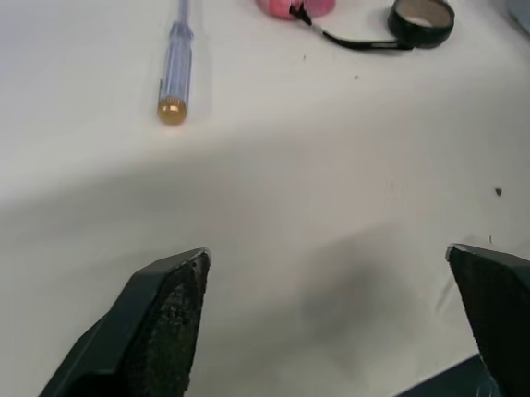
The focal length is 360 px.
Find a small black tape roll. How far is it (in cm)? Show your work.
Location: (421, 23)
Edges: (388, 24), (453, 24)
Size in pixels = 453 - 388 = 65 px
Physical size ≈ 3.8 cm
Depth = focal length * physical size / size in pixels = 360 * 3.8 / 65 = 21.0 cm
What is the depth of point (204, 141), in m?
0.159
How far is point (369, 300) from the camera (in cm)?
13.3
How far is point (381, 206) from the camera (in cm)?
15.4
